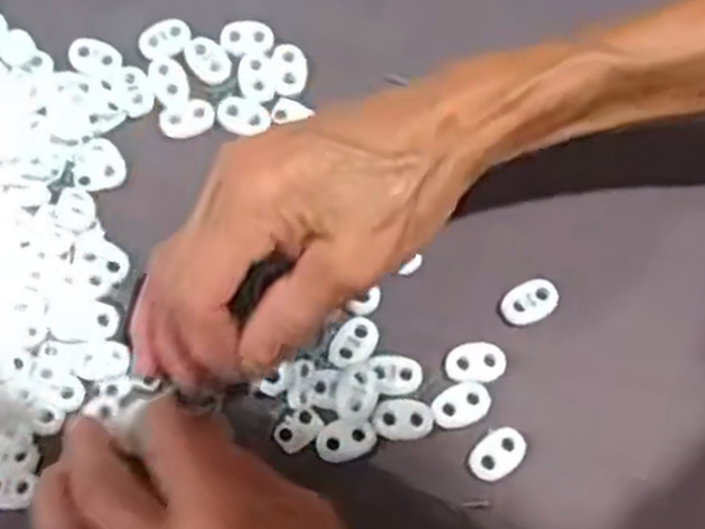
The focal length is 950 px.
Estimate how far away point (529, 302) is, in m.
0.366
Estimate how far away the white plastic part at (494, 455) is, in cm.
35.5
